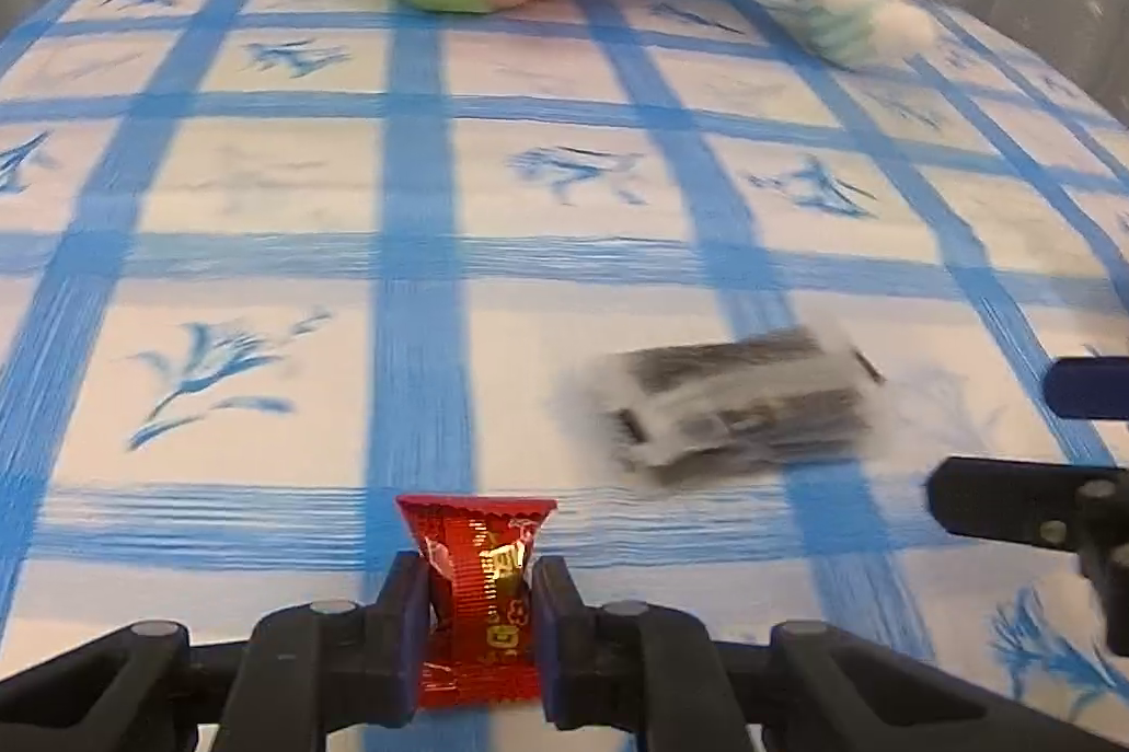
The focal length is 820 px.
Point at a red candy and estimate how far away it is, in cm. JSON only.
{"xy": [480, 596], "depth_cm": 15.2}
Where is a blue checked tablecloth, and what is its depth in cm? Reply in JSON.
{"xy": [288, 382], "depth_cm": 22.7}
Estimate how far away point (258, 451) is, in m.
0.209
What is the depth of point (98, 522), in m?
0.188
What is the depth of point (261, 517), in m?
0.195
